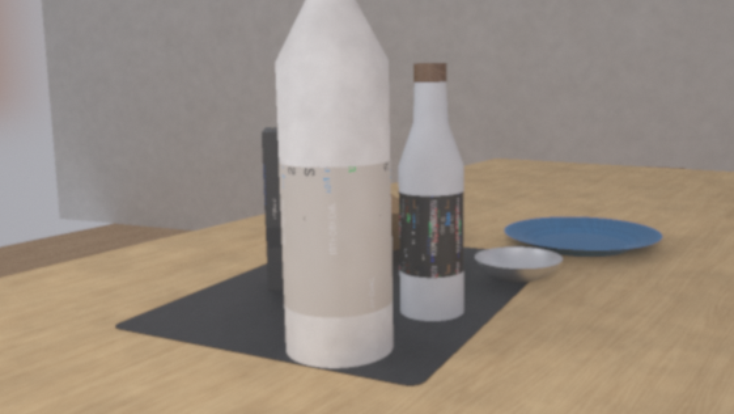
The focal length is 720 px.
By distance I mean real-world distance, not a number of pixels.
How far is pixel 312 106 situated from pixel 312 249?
0.107 metres

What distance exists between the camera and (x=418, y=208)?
644mm

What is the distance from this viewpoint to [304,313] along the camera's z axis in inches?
22.12

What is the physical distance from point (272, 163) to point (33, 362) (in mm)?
281

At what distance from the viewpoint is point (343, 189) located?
0.537m

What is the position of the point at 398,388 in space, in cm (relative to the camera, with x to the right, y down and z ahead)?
(2.3, 13.0, 52.6)

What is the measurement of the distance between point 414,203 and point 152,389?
26.3 centimetres

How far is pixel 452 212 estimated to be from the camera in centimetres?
64.6

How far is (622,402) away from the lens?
49.3cm

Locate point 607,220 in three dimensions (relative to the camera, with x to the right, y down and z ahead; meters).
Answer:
(0.331, 0.019, 0.988)

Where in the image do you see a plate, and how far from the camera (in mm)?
[582,235], 963 mm

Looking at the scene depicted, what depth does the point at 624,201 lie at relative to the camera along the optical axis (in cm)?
123.0

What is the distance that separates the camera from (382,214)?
22.04 inches

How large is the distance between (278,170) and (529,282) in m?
0.291

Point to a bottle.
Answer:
[335, 178]

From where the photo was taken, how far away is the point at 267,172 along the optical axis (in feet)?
2.427

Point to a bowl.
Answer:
(518,261)
